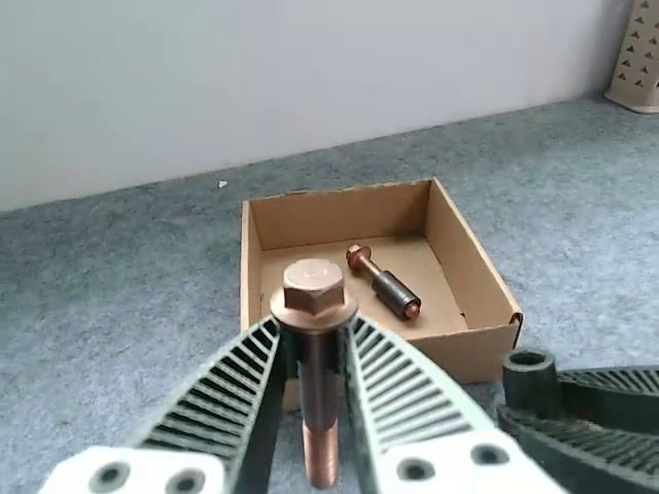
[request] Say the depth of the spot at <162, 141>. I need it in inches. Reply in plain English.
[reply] It's 18.2 in away.
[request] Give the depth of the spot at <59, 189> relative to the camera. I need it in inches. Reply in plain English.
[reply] 18.0 in from the camera.
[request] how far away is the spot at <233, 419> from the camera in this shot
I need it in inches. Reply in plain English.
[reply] Around 3.4 in.
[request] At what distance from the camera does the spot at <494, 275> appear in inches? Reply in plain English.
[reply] Looks like 10.9 in.
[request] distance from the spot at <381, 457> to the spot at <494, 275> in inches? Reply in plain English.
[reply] Estimated: 8.7 in.
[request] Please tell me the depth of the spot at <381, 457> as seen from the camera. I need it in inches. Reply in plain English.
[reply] The depth is 2.9 in.
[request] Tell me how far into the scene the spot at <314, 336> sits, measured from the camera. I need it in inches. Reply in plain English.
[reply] About 4.2 in from the camera.
